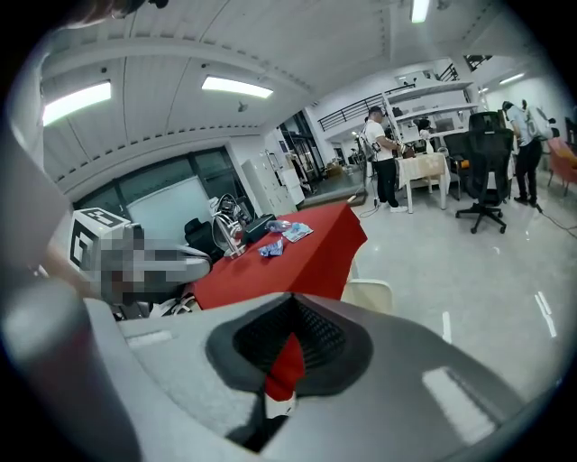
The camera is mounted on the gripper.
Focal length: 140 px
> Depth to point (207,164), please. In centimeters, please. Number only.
313.6
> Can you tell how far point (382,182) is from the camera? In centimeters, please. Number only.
195.4
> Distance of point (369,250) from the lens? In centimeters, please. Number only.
148.2
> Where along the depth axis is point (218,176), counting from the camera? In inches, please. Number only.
130.9
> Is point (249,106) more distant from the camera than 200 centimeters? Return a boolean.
True
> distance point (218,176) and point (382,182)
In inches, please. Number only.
147.5
